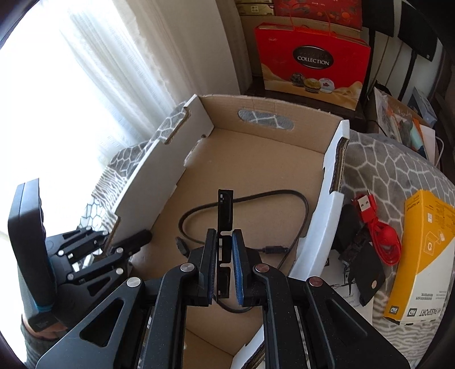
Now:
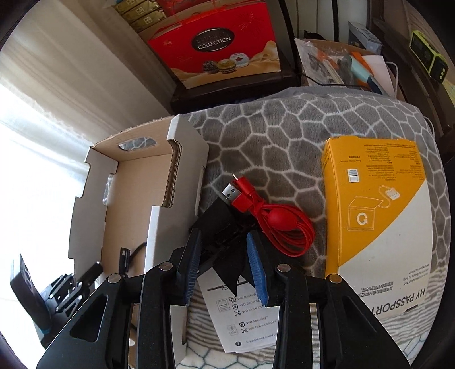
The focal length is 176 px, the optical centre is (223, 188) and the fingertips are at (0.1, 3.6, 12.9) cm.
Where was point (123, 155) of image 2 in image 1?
[229, 122]
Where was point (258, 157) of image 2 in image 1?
[370, 182]
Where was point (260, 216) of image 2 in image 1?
[373, 229]
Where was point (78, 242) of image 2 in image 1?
[135, 198]
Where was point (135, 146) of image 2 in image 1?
[258, 120]
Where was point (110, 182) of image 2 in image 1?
[197, 143]
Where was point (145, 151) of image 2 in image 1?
[266, 130]
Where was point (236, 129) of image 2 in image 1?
[355, 152]
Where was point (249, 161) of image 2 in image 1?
[364, 183]
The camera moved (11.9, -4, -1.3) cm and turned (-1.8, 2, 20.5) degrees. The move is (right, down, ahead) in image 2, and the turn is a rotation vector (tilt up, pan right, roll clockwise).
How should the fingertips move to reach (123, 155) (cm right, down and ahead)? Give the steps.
In image 1: (229, 122)
Lens distortion: too large to triangulate
Estimated depth: about 22.8 cm
Right of the camera: about -14.8 cm
Down from the camera: about -4.9 cm
From the fingertips = (right, down, depth) - fingertips = (-14.8, -4.9, 22.8) - (0.1, 3.6, 12.9) = (-14.9, -8.5, 9.9) cm
Between the fingers? no
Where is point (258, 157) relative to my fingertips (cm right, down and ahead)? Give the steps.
In image 1: (370, 182)
Lens distortion: too large to triangulate
Estimated depth: about 17.1 cm
Right of the camera: about 3.5 cm
Down from the camera: about -3.2 cm
From the fingertips = (right, down, depth) - fingertips = (3.5, -3.2, 17.1) - (0.1, 3.6, 12.9) = (3.4, -6.8, 4.2) cm
Between the fingers? no
